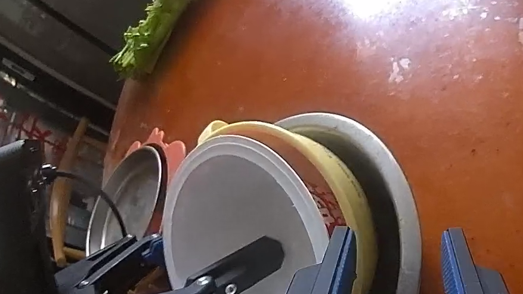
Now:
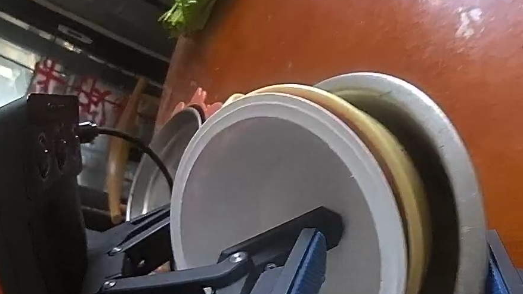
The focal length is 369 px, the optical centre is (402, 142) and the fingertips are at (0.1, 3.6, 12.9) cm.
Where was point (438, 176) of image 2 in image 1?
[381, 196]
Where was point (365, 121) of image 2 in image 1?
[323, 154]
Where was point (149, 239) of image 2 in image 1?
[112, 271]
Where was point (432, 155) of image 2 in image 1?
[376, 178]
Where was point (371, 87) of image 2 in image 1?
[320, 124]
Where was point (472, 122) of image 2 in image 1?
[403, 151]
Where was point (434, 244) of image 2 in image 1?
[379, 255]
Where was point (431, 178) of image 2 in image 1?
[375, 199]
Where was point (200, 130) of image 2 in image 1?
[182, 163]
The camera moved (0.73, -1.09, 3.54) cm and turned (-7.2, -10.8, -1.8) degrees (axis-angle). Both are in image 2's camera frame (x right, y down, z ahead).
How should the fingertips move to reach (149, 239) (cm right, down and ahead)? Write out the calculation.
Same point in image 1: (112, 271)
Lens distortion: too large to triangulate
Depth by eye ~ 15.3 cm
Right of the camera ~ -13.0 cm
Down from the camera ~ 5.0 cm
From the fingertips = (right, down, depth) - fingertips = (-13.0, 5.0, 15.3) - (0.1, 3.6, 12.9) = (-13.1, 1.4, 2.4) cm
Between the fingers? no
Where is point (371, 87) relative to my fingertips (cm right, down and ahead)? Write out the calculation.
Same point in image 1: (320, 124)
Lens distortion: too large to triangulate
Depth by eye ~ 13.0 cm
Right of the camera = (x - centre x) * depth / focal length = (371 - 402) * 13.0 / 369 = -1.1 cm
Down from the camera = (y - centre y) * depth / focal length = (87 - 142) * 13.0 / 369 = -1.9 cm
From the fingertips = (right, down, depth) - fingertips = (-1.1, -1.9, 13.0) - (0.1, 3.6, 12.9) = (-1.2, -5.5, 0.1) cm
Between the fingers? no
